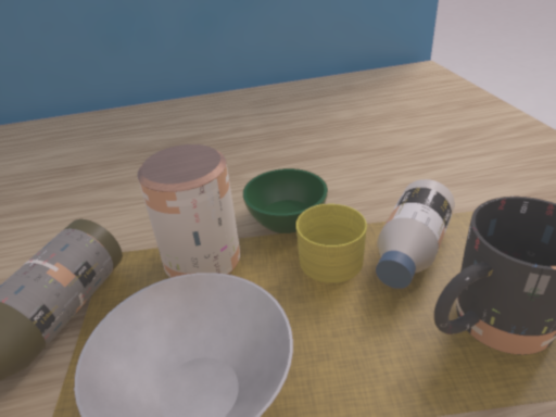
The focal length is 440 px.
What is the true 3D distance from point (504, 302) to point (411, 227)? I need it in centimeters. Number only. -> 9.6
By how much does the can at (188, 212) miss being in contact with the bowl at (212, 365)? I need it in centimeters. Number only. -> 3.7
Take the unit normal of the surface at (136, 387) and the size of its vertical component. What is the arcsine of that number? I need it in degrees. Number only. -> 42
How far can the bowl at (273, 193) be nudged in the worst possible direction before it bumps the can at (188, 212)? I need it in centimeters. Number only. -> 2.3
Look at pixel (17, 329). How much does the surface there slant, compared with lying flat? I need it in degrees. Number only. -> 56
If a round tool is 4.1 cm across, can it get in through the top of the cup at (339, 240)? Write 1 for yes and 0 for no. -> 1
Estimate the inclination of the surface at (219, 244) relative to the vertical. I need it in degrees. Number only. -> 0
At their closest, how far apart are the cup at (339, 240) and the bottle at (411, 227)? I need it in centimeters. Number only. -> 1.0
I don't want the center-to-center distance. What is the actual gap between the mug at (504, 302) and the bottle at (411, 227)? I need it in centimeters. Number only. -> 2.6
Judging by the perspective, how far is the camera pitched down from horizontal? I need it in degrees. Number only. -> 35
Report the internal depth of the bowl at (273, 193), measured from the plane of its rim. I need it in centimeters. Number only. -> 3.1
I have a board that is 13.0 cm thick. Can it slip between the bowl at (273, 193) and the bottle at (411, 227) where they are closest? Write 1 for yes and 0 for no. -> 0
